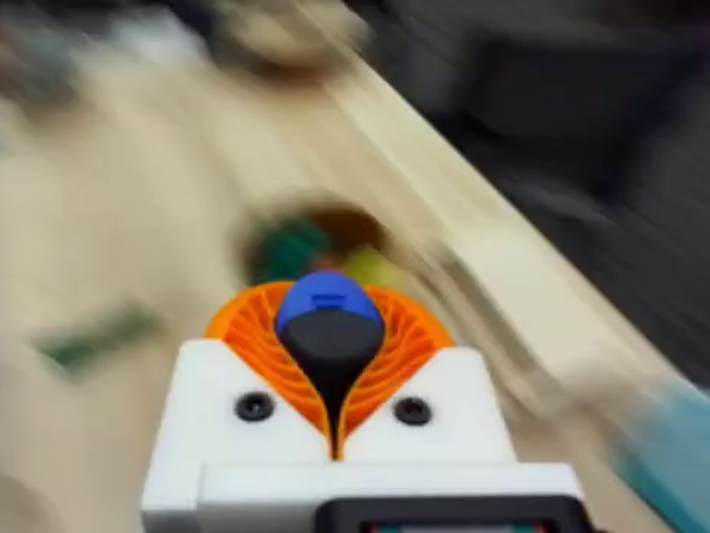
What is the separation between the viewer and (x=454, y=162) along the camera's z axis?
2.291 feet

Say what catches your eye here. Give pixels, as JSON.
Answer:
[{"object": "blue screwdriver", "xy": [327, 314]}]

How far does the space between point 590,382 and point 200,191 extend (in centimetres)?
46.7

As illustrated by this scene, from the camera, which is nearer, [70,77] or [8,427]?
[8,427]

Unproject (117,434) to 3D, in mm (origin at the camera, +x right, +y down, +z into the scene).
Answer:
(-202, 143, 450)

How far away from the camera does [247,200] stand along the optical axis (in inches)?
25.30

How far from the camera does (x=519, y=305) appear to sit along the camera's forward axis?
0.495 metres

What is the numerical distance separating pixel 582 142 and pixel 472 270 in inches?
29.33

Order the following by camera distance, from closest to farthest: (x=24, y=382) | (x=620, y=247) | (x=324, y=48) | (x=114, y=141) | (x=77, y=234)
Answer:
(x=24, y=382), (x=77, y=234), (x=114, y=141), (x=324, y=48), (x=620, y=247)

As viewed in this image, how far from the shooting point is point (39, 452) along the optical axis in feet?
1.435

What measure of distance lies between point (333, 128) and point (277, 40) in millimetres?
182

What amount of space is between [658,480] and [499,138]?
2.756ft

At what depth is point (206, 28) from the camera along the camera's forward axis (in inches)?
32.63

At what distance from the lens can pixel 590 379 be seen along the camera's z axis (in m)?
0.451

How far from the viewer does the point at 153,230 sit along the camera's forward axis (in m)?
0.607

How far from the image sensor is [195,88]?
2.622 ft

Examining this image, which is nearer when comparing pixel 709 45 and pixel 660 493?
pixel 660 493

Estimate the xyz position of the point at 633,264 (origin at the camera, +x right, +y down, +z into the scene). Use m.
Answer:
(0.913, -0.008, 1.836)
